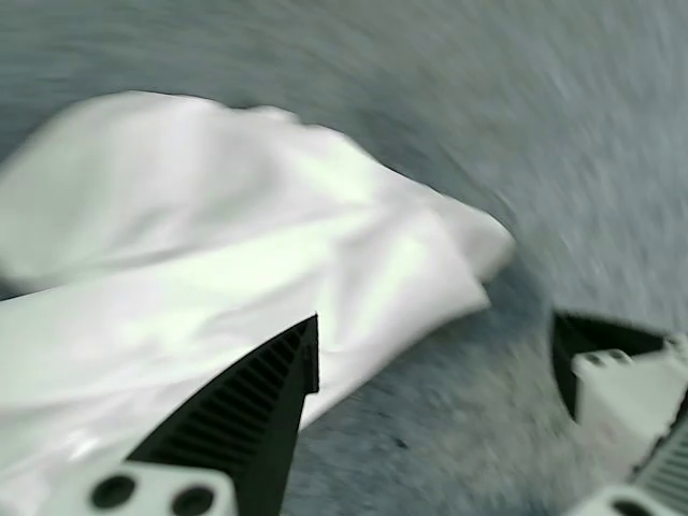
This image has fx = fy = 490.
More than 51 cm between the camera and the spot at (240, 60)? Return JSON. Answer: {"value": false}
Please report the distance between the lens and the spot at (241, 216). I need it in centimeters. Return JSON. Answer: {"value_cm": 22.9}
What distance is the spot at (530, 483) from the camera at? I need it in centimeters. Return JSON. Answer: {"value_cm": 28.4}
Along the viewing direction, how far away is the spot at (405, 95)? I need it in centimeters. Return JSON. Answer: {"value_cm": 25.2}
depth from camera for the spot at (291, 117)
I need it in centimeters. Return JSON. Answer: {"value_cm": 24.7}
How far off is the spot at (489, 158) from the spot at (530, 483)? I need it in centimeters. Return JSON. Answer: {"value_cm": 18.7}
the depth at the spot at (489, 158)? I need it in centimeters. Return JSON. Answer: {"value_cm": 26.1}
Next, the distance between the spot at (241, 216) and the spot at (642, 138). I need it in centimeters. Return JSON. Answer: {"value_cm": 22.2}
